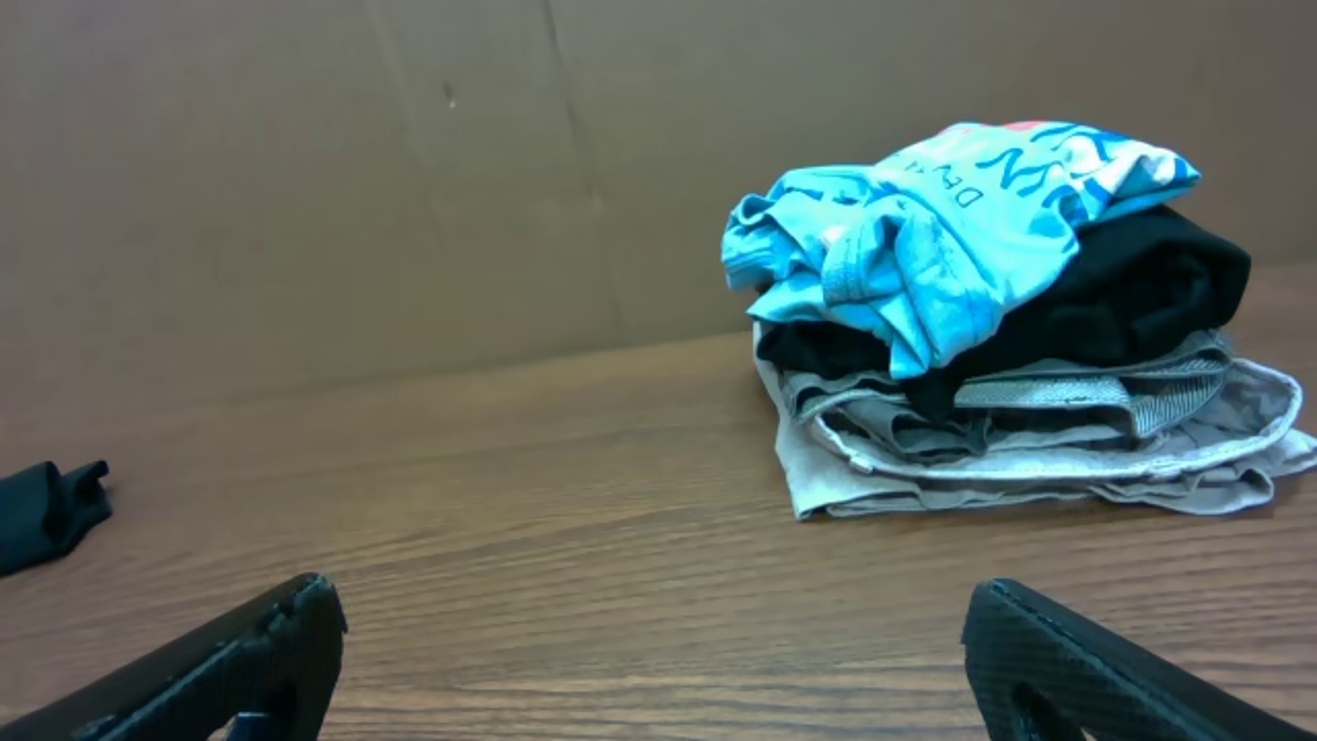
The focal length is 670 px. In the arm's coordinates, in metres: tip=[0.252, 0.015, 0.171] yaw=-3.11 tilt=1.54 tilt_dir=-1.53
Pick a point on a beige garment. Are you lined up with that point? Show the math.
Beige garment: at (1050, 431)
Going straight down, the gripper lands: below the image
Error right in the image ≈ 0.182 m
Error up in the image ≈ 0.227 m
Image right, in the arm's axes = (cos(yaw), sin(yaw)) = (cos(-3.11), sin(-3.11)) = (-1.000, -0.032)
Image up, in the arm's axes = (-sin(yaw), cos(yaw)) = (0.032, -1.000)
Move = error right × image right + error up × image up = 0.182 × (-1.000, -0.032) + 0.227 × (0.032, -1.000) = (-0.175, -0.233) m
Goal = tip + move = (0.252, 0.015) + (-0.175, -0.233) = (0.077, -0.218) m
Length of the move = √((-0.175)² + (-0.233)²) = 0.291 m
Lined up (within 0.02 m)? 0.291 ≥ 0.02, so no
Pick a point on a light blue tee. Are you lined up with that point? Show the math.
Light blue tee: at (937, 217)
Going straight down, the gripper lands: below the image
Error right in the image ≈ 0.140 m
Error up in the image ≈ 0.275 m
Image right, in the arm's axes = (cos(yaw), sin(yaw)) = (cos(-3.11), sin(-3.11)) = (-1.000, -0.032)
Image up, in the arm's axes = (-sin(yaw), cos(yaw)) = (0.032, -1.000)
Move = error right × image right + error up × image up = 0.140 × (-1.000, -0.032) + 0.275 × (0.032, -1.000) = (-0.131, -0.279) m
Goal = tip + move = (0.252, 0.015) + (-0.131, -0.279) = (0.121, -0.264) m
Length of the move = √((-0.131)² + (-0.279)²) = 0.308 m
Lined up (within 0.02 m)? 0.308 ≥ 0.02, so no
